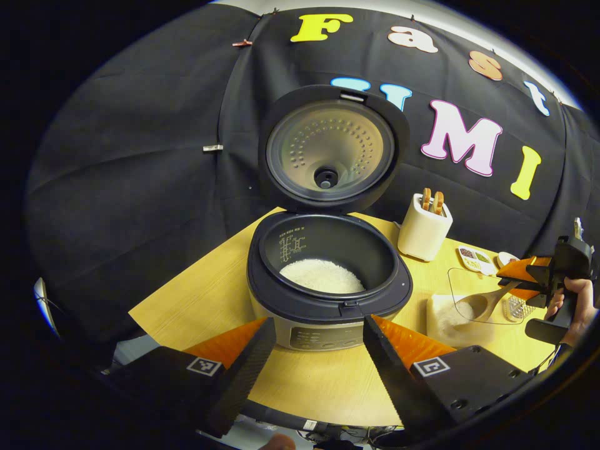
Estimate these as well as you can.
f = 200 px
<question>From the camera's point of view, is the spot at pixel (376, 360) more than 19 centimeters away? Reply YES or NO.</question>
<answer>NO.</answer>
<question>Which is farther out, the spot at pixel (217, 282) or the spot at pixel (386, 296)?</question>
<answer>The spot at pixel (217, 282).</answer>
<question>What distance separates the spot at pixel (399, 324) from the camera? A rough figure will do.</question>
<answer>31 centimeters.</answer>
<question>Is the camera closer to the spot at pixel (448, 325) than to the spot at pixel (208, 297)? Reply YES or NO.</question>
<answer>YES.</answer>
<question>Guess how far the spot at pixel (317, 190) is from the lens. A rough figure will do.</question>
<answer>36 centimeters.</answer>
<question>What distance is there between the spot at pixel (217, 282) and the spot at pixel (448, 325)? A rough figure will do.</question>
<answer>46 centimeters.</answer>
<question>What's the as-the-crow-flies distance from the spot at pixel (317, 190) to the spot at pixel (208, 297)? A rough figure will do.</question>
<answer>32 centimeters.</answer>
